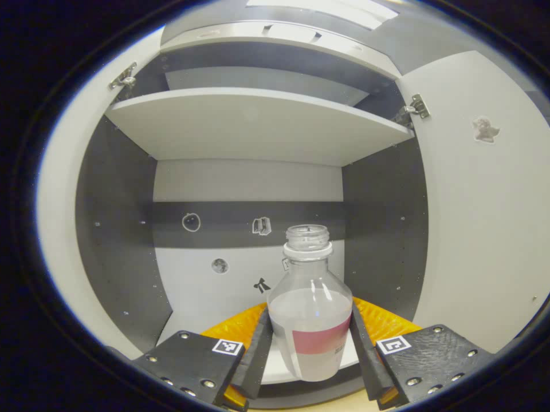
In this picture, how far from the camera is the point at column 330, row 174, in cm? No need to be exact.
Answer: 48 cm, roughly.
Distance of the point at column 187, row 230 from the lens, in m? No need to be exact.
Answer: Roughly 0.40 m from the viewpoint.
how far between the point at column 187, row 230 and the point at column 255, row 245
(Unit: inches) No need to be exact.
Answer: Just about 7 in.
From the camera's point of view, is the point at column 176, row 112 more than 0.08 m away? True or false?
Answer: true
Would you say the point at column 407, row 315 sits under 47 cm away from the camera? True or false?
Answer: true
